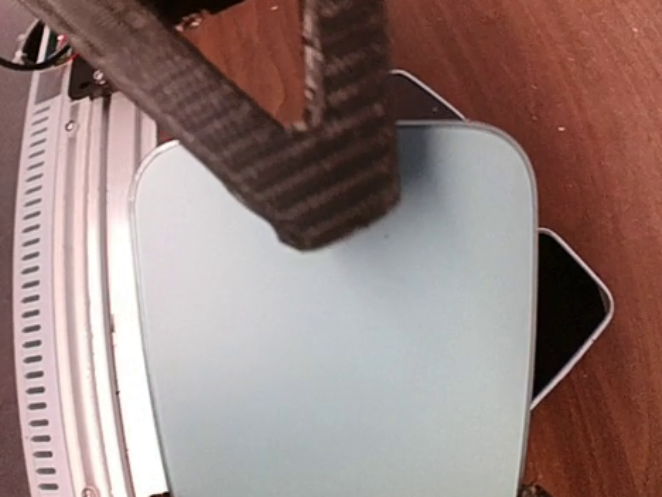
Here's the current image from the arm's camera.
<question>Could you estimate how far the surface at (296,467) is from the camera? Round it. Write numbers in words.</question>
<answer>Eight centimetres.</answer>
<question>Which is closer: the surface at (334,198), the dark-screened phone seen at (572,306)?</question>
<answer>The surface at (334,198).</answer>
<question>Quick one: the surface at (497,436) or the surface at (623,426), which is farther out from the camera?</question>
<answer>The surface at (623,426).</answer>
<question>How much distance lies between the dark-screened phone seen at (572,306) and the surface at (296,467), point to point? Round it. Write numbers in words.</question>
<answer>Twenty-three centimetres.</answer>
